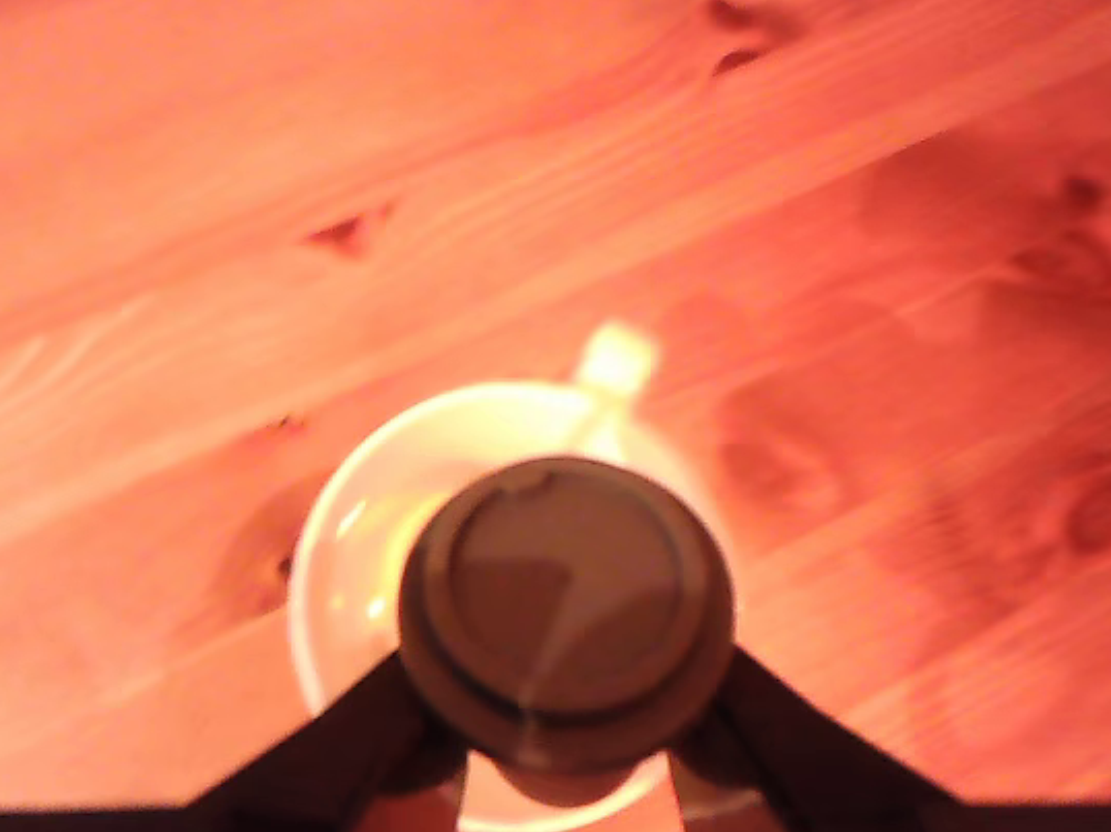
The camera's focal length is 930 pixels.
The real width of the dark brown capsule is roughly 3.4 centimeters.
